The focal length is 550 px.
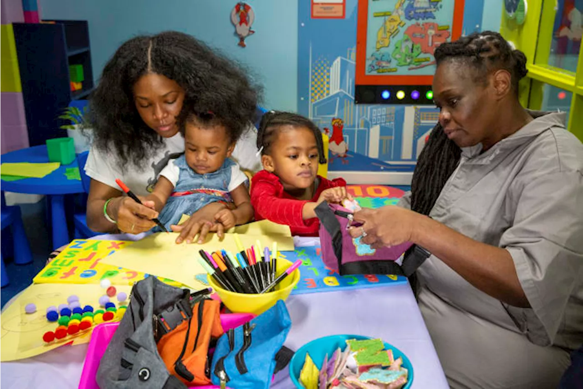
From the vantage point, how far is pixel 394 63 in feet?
13.4

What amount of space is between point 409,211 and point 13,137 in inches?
137

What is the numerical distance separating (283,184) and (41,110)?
2.74 m

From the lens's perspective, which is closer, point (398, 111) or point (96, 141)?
point (96, 141)

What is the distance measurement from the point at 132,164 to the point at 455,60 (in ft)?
3.27

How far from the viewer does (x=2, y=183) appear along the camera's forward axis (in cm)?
279

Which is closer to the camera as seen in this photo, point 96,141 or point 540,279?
point 540,279

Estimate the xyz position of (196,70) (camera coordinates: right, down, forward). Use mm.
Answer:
(-278, -365, 1616)

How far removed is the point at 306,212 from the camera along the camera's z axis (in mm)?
1457

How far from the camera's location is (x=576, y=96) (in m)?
2.12

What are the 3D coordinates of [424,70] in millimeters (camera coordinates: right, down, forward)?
(991, -925, 4109)

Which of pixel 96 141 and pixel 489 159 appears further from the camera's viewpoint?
pixel 96 141

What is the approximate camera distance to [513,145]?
1294 millimetres

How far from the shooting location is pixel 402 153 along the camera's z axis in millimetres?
4352

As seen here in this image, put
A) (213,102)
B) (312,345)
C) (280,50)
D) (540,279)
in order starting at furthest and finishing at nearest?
(280,50), (213,102), (540,279), (312,345)

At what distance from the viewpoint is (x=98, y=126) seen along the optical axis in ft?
5.52

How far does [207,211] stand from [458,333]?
0.74m

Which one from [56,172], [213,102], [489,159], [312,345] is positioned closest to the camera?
[312,345]

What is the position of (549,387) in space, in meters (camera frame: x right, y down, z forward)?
(0.58, 0.43, 1.23)

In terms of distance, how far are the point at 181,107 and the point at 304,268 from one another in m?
0.64

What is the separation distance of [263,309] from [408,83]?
135 inches

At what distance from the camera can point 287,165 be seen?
1.61m

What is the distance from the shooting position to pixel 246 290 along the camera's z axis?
41.4 inches
